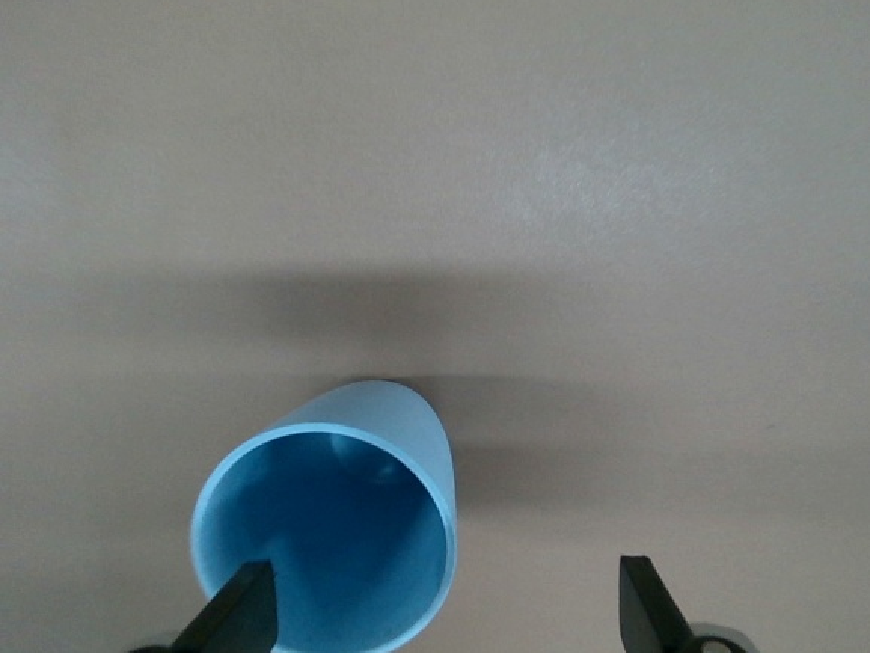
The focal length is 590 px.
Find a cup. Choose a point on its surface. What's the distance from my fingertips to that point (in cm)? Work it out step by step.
Where the fingertips would meet: pixel (448, 569), depth ≈ 16.4 cm
Cup: pixel (340, 493), depth ≈ 24.9 cm
Ahead = object depth - fingertip depth = 24.9 - 16.4 = 8.5 cm
Right of the fingertips ≈ -5.2 cm
Down from the fingertips ≈ -0.1 cm
Distance = sqrt(ahead^2 + right^2 + down^2) = sqrt(8.5^2 + (-5.2)^2 + (-0.1)^2) = 10.0 cm
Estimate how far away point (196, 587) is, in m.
0.287
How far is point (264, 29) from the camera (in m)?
0.235
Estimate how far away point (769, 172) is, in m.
0.242
